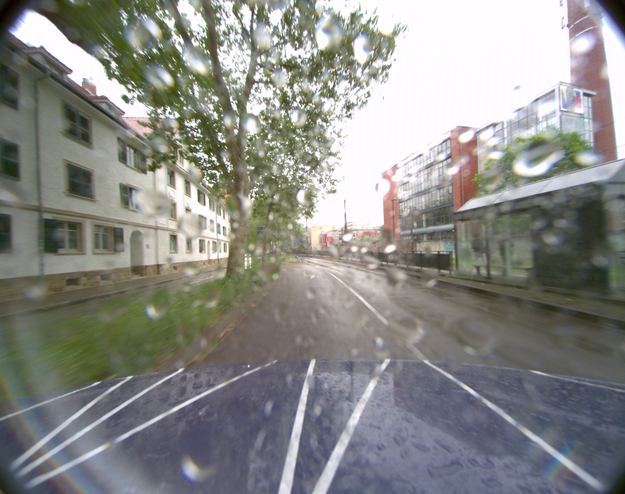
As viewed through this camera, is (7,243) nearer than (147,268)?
Yes

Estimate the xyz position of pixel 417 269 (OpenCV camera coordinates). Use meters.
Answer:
(5.90, 1.12, 12.54)

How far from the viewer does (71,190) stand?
11022 mm

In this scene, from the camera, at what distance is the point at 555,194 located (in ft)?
19.3

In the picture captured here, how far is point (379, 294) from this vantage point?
7893 millimetres

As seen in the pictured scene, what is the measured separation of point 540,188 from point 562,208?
1.07 m

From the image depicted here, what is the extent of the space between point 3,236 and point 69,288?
136 inches

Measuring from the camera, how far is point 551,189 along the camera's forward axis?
6177mm

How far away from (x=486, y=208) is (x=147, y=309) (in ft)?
36.0

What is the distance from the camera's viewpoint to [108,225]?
13073mm

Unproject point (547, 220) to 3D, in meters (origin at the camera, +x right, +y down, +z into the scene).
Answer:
(6.24, -0.76, 5.87)

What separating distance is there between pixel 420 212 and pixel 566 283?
115 ft

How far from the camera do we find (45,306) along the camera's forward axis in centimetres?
790

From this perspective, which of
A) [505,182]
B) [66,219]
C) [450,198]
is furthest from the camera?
[450,198]

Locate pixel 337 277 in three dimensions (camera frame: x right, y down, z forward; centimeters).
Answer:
(138, 160, 1250)

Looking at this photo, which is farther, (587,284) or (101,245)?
(101,245)

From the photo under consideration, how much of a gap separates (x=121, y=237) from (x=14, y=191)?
204 inches

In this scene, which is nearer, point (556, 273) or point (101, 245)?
point (556, 273)

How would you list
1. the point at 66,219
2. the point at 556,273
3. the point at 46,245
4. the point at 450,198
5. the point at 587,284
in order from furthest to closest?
the point at 450,198
the point at 66,219
the point at 46,245
the point at 556,273
the point at 587,284

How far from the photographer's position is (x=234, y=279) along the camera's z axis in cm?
798

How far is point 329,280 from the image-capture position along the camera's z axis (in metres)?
11.7

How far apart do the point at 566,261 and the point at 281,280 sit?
10638mm

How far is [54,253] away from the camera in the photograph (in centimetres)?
1004
